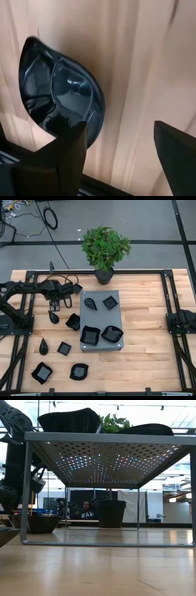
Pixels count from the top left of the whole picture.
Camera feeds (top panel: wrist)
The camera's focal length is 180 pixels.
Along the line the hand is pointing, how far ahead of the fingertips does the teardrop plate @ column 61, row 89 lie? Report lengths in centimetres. 4.9 centimetres
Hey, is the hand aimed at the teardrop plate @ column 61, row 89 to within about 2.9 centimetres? no
